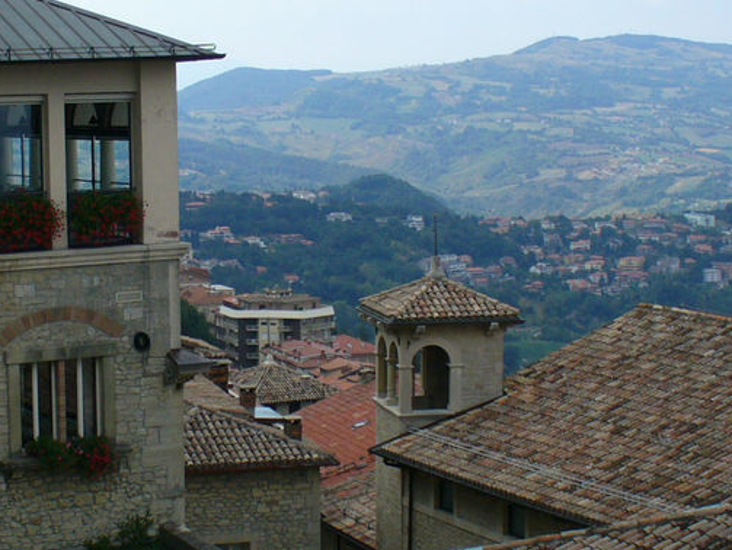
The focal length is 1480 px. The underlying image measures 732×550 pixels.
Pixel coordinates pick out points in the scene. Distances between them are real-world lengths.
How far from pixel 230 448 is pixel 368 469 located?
16.1m

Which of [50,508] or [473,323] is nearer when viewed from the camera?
[50,508]

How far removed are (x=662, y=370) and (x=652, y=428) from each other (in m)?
2.71

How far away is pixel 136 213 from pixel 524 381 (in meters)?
13.8

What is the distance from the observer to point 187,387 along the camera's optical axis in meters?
41.3

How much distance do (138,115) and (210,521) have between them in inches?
358

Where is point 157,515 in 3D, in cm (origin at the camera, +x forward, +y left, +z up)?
(2460, 347, -402)

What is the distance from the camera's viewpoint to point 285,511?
29729mm

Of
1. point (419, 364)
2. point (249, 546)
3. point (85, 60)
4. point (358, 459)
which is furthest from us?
point (358, 459)

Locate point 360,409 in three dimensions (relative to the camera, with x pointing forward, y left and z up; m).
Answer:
(55.82, 0.23, -5.06)

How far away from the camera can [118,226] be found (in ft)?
78.0

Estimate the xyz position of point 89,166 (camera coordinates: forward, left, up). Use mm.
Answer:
(24008, 4533, 1778)

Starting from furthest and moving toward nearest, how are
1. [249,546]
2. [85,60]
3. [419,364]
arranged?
1. [419,364]
2. [249,546]
3. [85,60]

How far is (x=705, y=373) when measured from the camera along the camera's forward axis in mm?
32227

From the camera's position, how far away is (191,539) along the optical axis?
79.1 feet

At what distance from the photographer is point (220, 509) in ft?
95.4

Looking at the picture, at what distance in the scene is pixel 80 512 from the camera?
23.8 metres

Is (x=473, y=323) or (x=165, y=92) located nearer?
(x=165, y=92)

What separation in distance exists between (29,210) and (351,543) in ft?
56.9

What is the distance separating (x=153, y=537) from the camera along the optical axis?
24.5 meters

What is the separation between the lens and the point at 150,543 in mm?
24415

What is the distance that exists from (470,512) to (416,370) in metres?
5.20
